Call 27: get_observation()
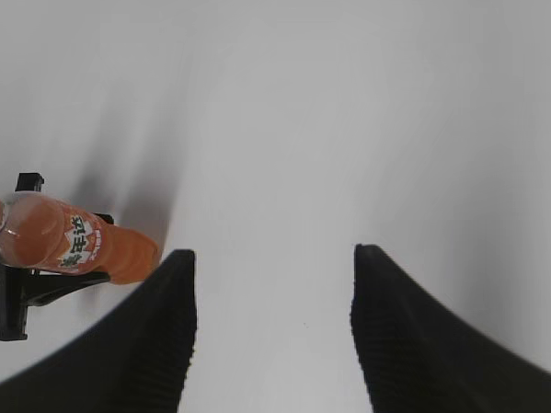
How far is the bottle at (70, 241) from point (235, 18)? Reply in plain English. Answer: I get 36.0 centimeters.
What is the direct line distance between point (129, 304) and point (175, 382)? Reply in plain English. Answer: About 2.4 centimeters apart.
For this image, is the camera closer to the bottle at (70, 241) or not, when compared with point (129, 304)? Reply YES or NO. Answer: NO
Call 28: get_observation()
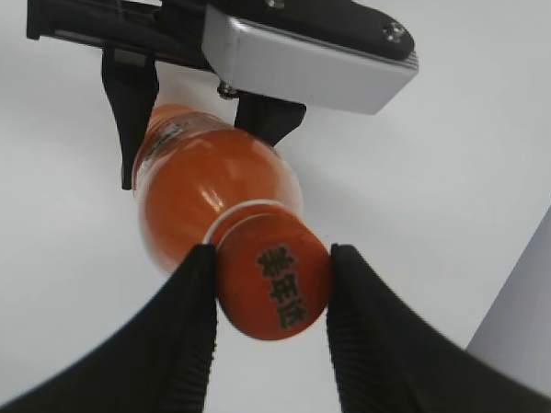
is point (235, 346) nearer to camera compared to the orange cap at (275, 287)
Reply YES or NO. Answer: NO
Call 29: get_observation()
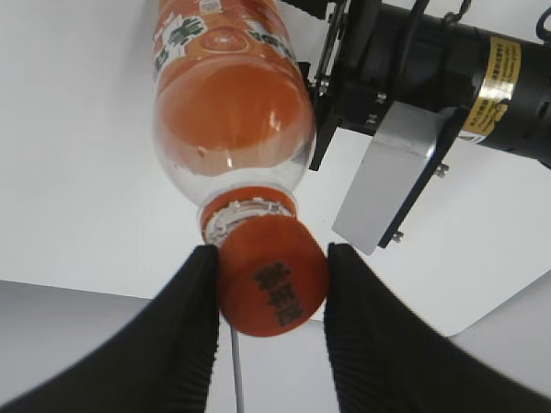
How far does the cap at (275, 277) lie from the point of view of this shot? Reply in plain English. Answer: It's roughly 10.7 centimeters from the lens.
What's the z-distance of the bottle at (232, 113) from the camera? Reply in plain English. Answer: It's 14.1 centimeters away.
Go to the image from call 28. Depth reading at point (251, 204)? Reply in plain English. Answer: That's 13.0 centimeters.
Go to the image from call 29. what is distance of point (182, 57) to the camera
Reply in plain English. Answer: Somewhere near 16.0 centimeters.
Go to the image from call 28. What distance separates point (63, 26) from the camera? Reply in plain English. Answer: I'd estimate 18.6 centimeters.
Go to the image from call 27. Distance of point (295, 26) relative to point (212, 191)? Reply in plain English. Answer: That's roughly 23.4 centimeters.
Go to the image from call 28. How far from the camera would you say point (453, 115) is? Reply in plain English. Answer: Close to 39.9 centimeters.
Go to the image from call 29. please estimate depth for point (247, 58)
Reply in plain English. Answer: Maybe 15.3 centimeters.
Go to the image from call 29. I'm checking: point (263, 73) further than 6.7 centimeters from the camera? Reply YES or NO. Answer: YES
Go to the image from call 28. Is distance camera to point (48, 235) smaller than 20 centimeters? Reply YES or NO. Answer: NO
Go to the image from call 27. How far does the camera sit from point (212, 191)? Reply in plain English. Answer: Roughly 53.2 centimeters.
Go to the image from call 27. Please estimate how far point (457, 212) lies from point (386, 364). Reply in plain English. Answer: Best guess: 41.0 centimeters.
